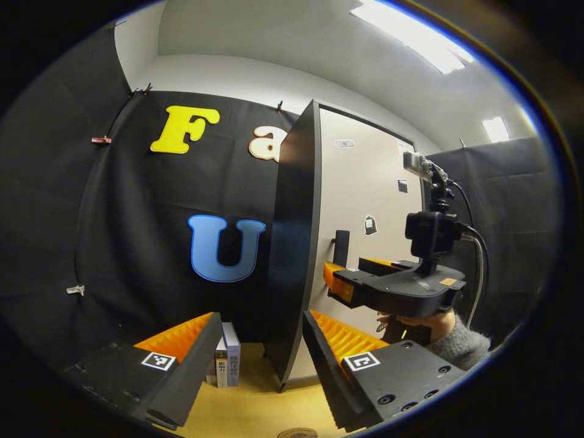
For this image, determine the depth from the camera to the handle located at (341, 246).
35.8 centimetres
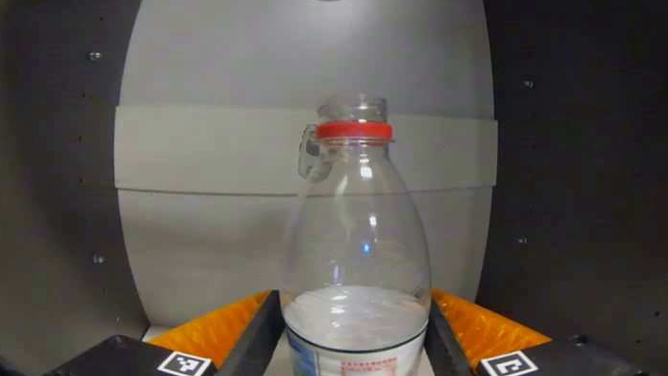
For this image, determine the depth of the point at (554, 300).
20.4 centimetres
